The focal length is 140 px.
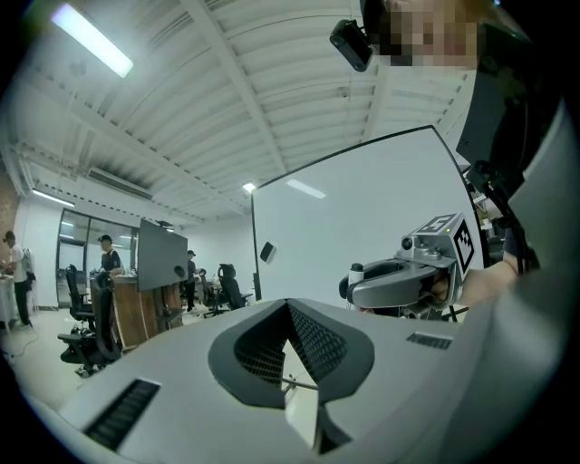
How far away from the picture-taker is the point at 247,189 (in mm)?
2441

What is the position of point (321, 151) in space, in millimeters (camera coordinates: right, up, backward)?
(622, 1428, -2290)

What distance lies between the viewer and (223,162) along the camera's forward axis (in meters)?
2.192

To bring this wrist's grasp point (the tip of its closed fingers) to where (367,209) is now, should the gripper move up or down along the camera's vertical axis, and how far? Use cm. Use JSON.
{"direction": "up", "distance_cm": 14.2}

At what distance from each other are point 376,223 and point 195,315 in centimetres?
399.6

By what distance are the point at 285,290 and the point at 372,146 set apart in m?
0.898

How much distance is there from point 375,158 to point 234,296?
172.2 centimetres

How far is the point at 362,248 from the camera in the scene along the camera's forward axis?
564mm

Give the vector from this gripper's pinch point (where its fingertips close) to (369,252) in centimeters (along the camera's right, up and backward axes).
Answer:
(35.3, -5.0, -43.8)

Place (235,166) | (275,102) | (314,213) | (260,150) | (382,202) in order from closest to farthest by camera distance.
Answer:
(382,202) → (314,213) → (275,102) → (260,150) → (235,166)

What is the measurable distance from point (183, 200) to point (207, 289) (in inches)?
94.18

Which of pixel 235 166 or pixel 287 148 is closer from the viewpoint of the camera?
pixel 287 148

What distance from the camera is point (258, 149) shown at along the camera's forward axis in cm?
205.0

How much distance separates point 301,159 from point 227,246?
3.415 meters

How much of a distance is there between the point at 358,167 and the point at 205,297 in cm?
347.3

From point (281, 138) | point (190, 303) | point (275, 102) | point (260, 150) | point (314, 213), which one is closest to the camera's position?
point (314, 213)

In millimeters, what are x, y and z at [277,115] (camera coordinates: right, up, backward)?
(-127, 1494, -1492)

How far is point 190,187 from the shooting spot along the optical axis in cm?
236.1

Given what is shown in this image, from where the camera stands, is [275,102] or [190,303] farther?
[190,303]

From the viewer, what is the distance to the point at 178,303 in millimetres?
1681

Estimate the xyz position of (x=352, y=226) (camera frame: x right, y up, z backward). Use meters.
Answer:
(0.302, 0.014, -0.596)

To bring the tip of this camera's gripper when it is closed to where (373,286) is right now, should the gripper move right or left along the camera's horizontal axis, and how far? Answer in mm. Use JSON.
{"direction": "right", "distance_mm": 80}

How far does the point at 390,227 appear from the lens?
51.3 centimetres

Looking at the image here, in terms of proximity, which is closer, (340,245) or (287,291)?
(340,245)

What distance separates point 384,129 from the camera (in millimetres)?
1710

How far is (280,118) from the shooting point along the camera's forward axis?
5.051ft

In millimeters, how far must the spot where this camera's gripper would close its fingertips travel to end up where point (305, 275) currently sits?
606
